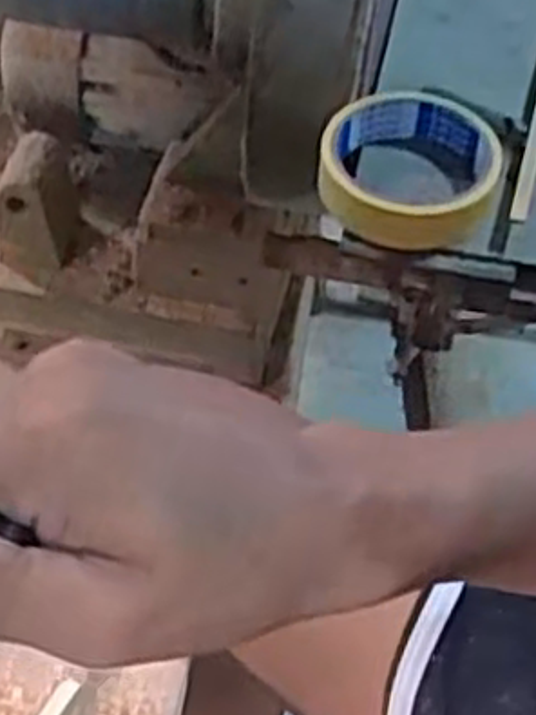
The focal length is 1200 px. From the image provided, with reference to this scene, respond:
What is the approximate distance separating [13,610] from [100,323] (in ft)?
2.078

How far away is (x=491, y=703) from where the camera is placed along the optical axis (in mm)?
461

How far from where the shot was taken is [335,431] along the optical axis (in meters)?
0.321

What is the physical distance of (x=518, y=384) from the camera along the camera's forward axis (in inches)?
49.22

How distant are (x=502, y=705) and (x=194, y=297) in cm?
46.3

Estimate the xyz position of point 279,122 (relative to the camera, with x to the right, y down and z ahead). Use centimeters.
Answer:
(0.6, -12.5, 65.7)

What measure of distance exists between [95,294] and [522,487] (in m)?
0.585

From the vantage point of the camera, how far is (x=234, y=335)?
2.849 feet

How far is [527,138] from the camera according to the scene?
0.642m

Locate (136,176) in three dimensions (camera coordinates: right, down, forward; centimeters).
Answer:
(-10.1, -13.8, 94.3)

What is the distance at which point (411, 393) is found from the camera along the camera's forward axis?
48.30 inches

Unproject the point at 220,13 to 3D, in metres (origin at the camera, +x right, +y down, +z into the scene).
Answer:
(-0.026, -0.187, 0.680)

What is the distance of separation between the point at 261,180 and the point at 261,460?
425 mm

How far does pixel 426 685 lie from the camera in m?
0.468

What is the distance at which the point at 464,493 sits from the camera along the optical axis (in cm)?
32.6

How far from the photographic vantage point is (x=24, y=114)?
90.7 cm
